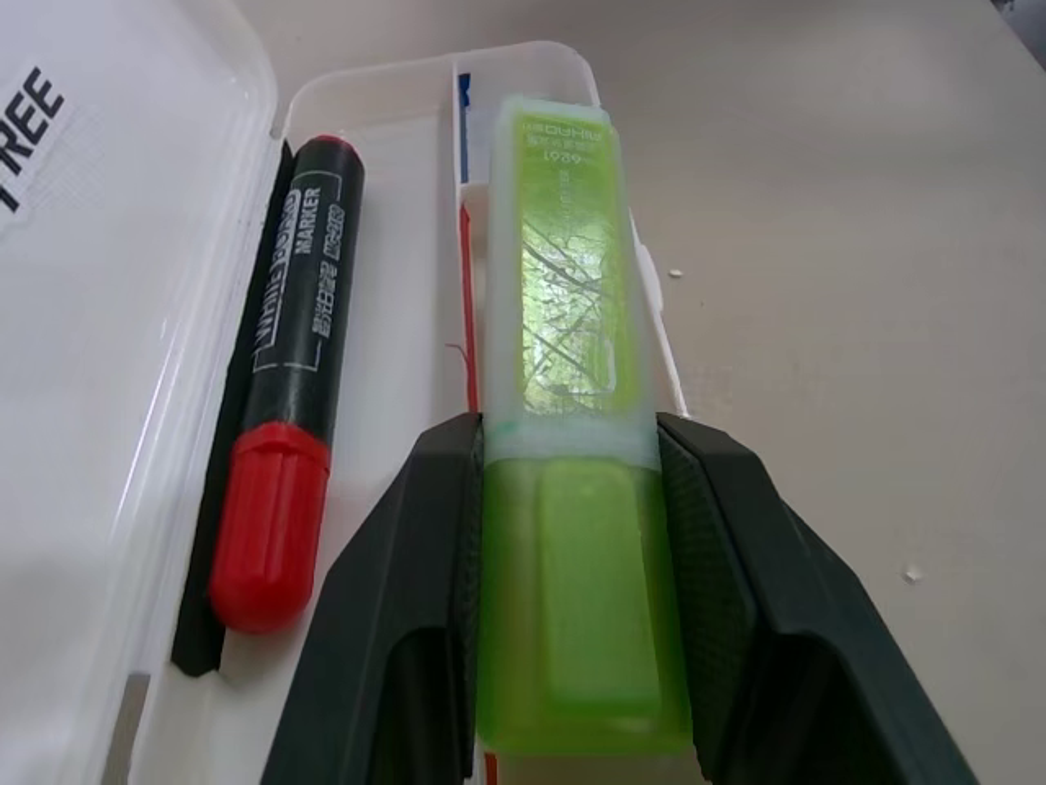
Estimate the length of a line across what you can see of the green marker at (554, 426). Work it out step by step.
Physical size ≈ 2.6 cm
Endpoints: (484, 426), (656, 426)
Size in the image = 656 - 484 = 172 px
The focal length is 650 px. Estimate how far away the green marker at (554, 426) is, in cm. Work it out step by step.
Depth = focal length × physical size / size in the image = 650 × 2.6 / 172 = 9.8 cm
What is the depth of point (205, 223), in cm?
14.4
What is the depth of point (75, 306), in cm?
10.8
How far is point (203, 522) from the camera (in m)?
0.115
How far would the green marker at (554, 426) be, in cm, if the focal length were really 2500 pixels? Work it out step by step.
Depth = focal length × physical size / size in the image = 2500 × 2.6 / 172 = 37.8 cm
